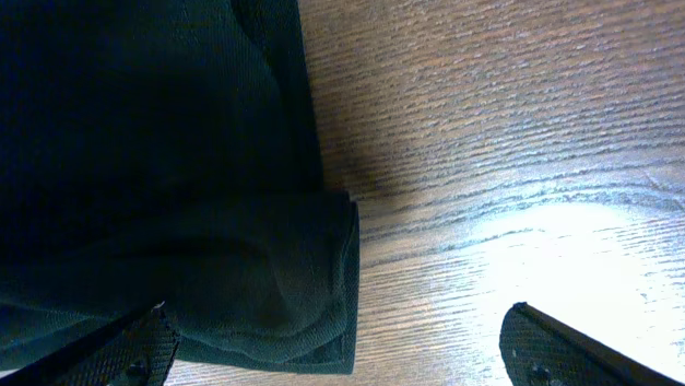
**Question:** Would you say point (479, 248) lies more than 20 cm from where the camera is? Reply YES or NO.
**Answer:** NO

